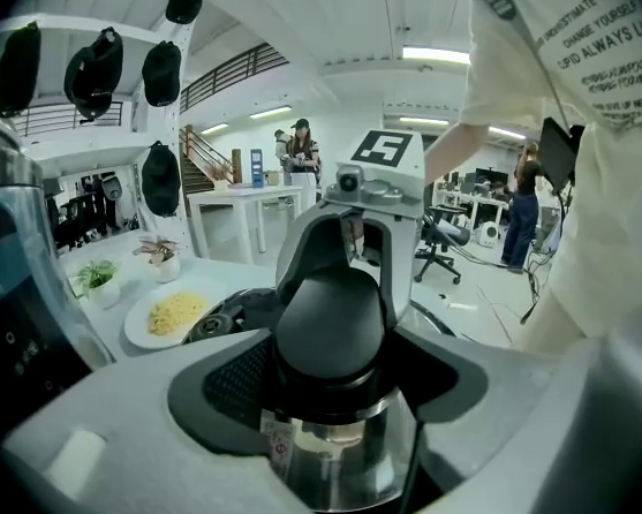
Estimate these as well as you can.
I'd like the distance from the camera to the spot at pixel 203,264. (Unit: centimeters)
33.9 cm
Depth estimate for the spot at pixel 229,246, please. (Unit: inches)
68.6 in
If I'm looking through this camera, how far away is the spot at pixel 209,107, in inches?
126.3 in
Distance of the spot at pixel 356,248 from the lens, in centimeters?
20.8 cm
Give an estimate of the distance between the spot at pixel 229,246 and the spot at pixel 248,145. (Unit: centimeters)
376.3 cm
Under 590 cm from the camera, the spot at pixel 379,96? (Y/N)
Y
